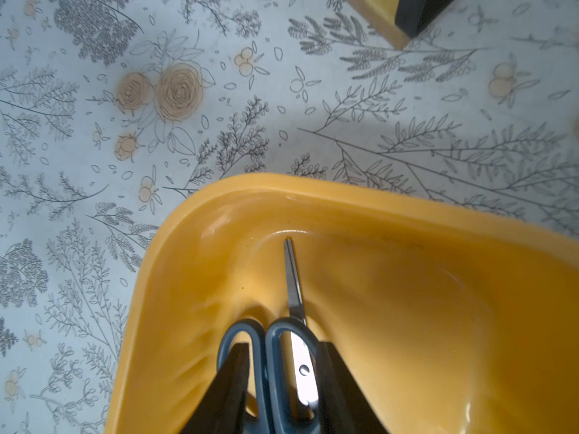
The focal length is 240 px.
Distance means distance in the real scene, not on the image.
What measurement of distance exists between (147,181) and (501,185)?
0.213 m

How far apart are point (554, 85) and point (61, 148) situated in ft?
1.053

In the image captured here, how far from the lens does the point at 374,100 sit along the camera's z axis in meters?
0.140

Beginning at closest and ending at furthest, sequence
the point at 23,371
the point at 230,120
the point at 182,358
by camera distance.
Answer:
the point at 182,358, the point at 230,120, the point at 23,371

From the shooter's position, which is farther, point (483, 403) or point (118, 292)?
point (118, 292)

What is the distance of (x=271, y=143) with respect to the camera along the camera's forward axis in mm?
152

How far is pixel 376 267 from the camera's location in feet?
0.432

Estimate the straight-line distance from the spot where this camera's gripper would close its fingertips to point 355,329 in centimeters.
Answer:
5.4

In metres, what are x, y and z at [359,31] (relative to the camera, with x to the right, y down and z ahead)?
(0.041, -0.101, 0.143)

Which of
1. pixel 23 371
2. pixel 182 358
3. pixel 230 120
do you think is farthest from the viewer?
pixel 23 371

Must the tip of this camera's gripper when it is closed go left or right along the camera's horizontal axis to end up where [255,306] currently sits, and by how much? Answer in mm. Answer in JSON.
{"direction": "left", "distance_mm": 18}

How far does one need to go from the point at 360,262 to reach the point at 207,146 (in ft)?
0.390

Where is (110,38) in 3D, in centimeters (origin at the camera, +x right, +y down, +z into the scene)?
(-13.9, -13.0, 18.5)

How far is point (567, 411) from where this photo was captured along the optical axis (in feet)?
0.300

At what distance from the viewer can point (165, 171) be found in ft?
0.553

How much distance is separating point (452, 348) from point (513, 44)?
0.145 metres

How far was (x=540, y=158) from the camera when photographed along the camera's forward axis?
4.79 inches

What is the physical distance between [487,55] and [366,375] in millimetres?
167

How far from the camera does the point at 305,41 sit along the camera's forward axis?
0.493 ft

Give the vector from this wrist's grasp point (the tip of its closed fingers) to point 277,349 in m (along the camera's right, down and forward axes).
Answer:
(-0.004, 0.016, 0.035)

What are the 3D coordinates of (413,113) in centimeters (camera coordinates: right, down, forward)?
(6.8, -5.3, 13.5)

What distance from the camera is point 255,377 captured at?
5.09 inches

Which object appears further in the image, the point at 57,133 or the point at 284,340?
the point at 57,133

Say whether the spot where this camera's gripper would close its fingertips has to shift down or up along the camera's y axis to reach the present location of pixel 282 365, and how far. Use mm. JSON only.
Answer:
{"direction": "down", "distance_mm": 24}

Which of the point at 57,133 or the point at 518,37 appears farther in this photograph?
the point at 57,133

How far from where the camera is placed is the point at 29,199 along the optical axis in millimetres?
197
